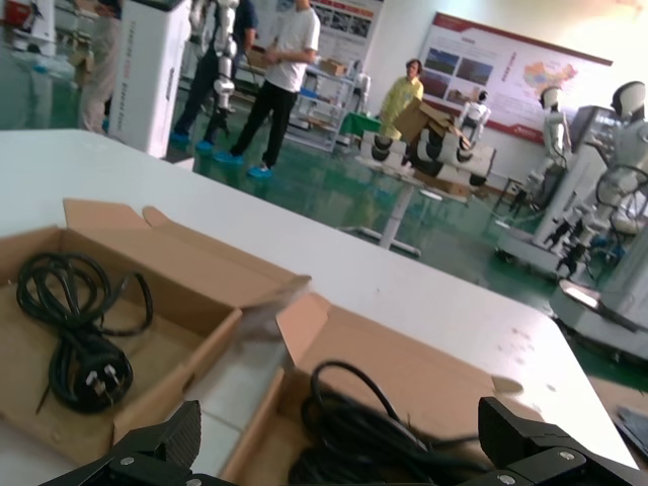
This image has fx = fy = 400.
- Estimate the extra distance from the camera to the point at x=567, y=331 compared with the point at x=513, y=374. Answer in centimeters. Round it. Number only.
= 142
